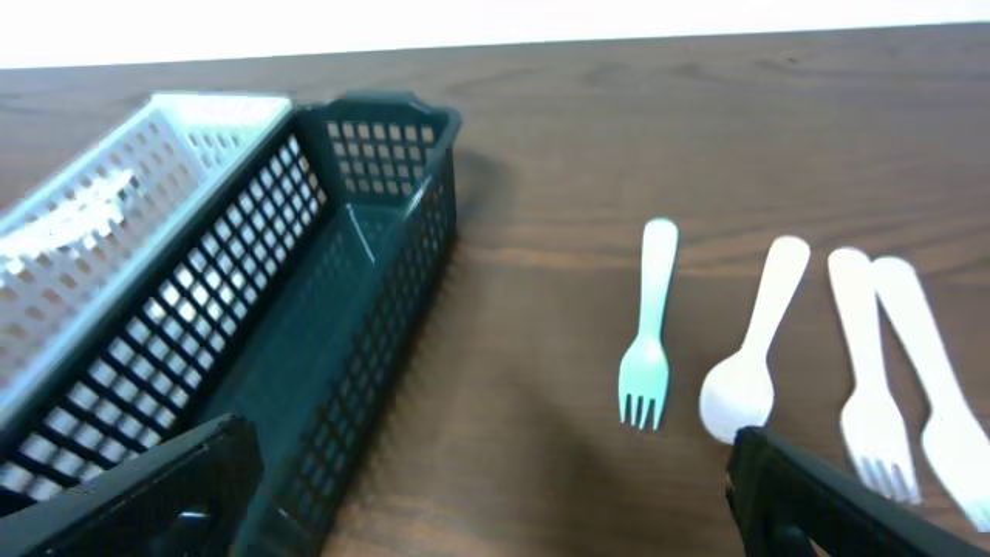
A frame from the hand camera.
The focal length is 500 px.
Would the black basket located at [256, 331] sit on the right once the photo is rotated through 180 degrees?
yes
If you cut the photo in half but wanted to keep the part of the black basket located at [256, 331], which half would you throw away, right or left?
right
